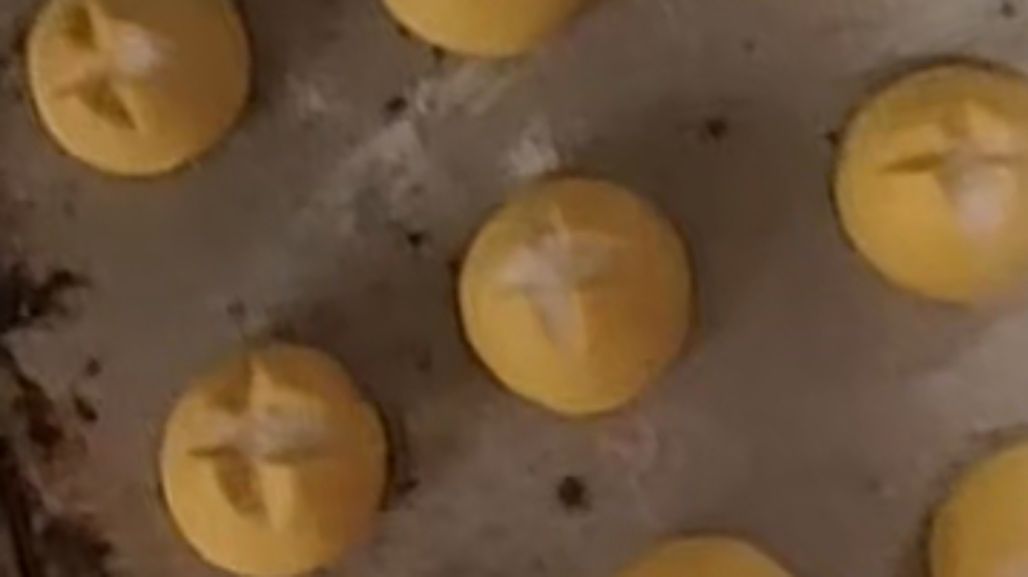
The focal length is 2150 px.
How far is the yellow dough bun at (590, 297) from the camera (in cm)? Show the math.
Edges: (575, 175), (575, 418)
True span ~ 4.4 cm
Apparent span = 418 - 175 = 243 px
Depth = focal length * true span / apparent span = 2150 * 4.4 / 243 = 38.9 cm
